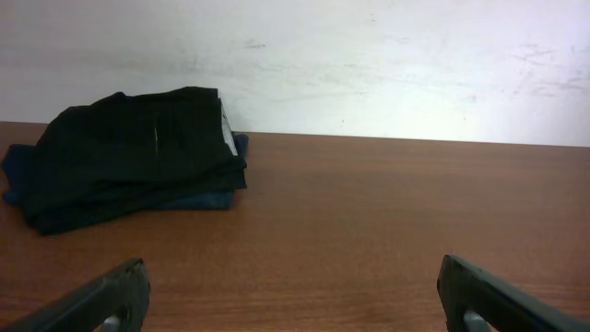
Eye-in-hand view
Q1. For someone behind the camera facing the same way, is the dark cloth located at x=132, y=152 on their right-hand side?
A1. No

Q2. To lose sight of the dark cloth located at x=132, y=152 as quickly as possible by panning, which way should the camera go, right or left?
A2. Right

